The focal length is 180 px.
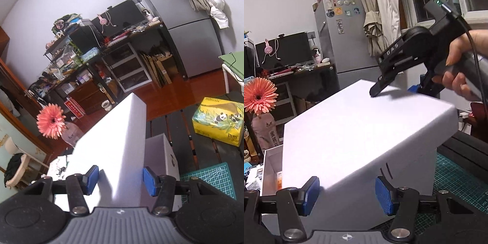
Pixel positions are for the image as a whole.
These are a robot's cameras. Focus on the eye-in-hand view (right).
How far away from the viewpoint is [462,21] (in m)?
0.173

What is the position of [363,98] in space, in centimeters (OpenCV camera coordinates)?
(-0.4, -3.8, 29.4)

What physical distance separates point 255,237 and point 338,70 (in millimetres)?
1697

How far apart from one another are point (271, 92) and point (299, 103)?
58.82 inches

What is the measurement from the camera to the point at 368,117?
23.3cm

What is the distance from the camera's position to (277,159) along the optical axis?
37.8cm

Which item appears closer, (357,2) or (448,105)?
(448,105)

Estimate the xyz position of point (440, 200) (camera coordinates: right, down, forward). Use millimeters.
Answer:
(40, 40, 84)

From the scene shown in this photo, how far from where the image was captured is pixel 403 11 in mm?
1458

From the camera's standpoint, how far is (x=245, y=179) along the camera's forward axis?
442 mm

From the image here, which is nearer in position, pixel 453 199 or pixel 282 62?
pixel 453 199

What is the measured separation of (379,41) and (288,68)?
0.962 m

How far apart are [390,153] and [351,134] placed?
0.066 m

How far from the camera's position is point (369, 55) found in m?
1.710

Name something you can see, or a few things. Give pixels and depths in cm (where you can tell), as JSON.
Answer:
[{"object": "white box lid", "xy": [362, 128], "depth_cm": 21.6}, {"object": "green cutting mat", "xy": [467, 187], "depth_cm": 32.4}, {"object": "bottle", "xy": [265, 131], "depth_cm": 40.6}, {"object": "open white box", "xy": [272, 168]}]

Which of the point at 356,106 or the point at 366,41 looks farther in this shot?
the point at 366,41

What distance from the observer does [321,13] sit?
1554 mm

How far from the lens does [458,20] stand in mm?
171
